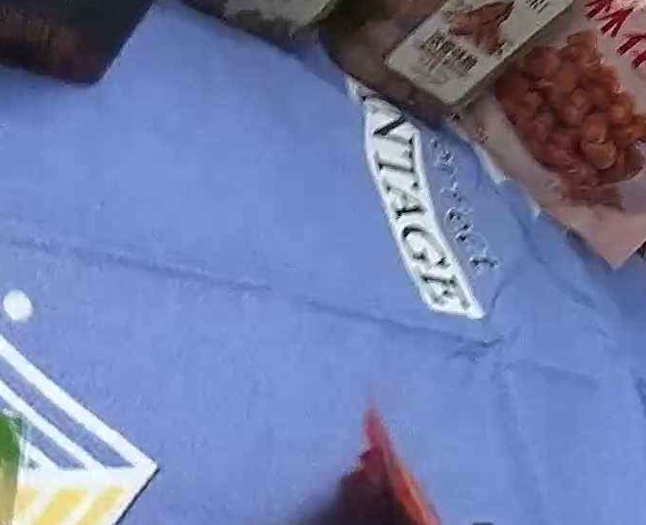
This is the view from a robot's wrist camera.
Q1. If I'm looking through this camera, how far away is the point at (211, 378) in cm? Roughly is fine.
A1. 19cm, roughly.

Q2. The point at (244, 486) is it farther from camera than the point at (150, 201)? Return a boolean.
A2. False

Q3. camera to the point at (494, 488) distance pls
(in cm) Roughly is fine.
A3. 24cm from the camera.

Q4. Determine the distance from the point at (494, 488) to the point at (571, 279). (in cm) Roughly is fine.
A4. About 20cm, straight-line.

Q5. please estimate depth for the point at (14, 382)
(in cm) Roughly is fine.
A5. Its depth is about 15cm.

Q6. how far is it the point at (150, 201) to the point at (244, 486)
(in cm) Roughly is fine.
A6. Somewhere around 9cm.

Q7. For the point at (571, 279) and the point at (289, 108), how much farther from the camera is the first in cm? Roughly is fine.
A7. I'd say 10cm.

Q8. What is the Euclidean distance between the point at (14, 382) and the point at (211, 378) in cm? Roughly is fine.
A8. Looks like 6cm.

